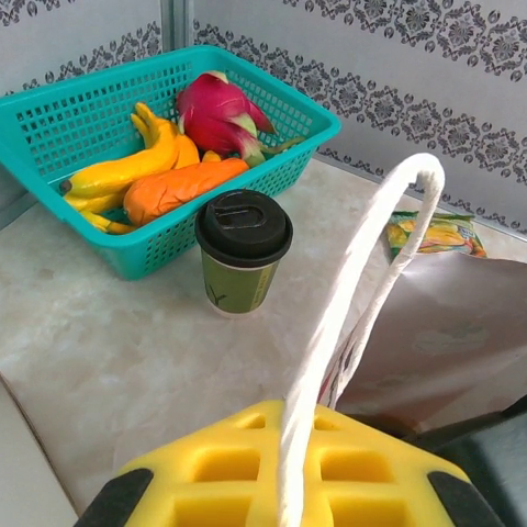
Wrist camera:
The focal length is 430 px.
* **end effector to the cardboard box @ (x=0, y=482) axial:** 14.3 centimeters.
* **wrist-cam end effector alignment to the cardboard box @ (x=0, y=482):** Left: 21.4 centimeters, down: 21.0 centimeters.
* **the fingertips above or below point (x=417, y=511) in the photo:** Above.
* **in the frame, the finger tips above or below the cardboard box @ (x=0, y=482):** Above.
